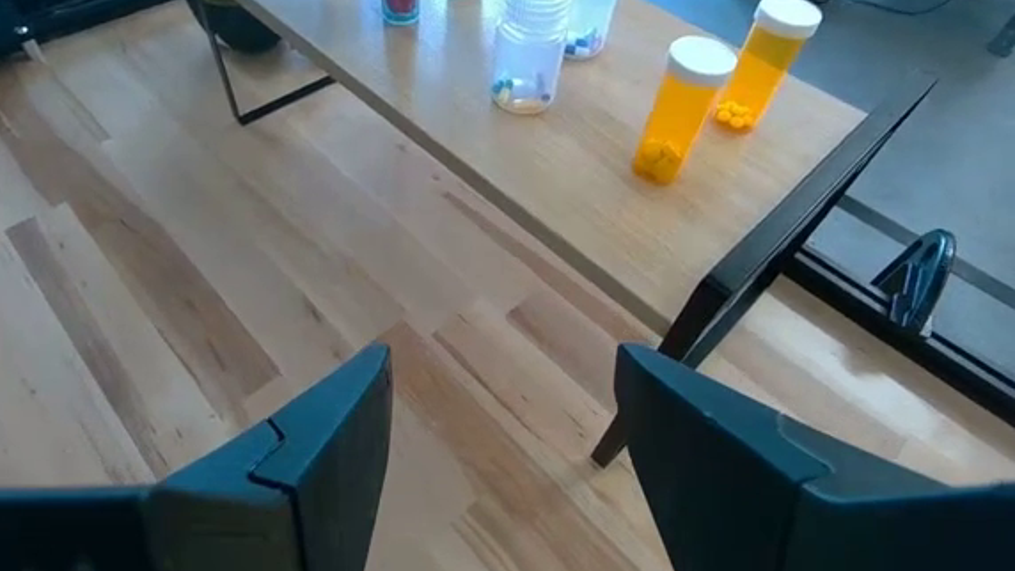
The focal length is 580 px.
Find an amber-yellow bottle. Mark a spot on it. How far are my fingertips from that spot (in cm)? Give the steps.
Where the fingertips would meet: at (515, 366), depth ≈ 10.9 cm
Amber-yellow bottle: at (701, 61), depth ≈ 22.5 cm
Forward = object depth − fingertip depth = 22.5 − 10.9 = 11.6 cm
Right of the fingertips ≈ 8.5 cm
Down from the fingertips ≈ -10.0 cm
Total distance = √(forward² + right² + down²) = √(11.6² + 8.5² + (-10.0)²) = 17.5 cm
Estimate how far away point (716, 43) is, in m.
0.232
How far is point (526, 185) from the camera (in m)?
0.264
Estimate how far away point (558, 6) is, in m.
0.257
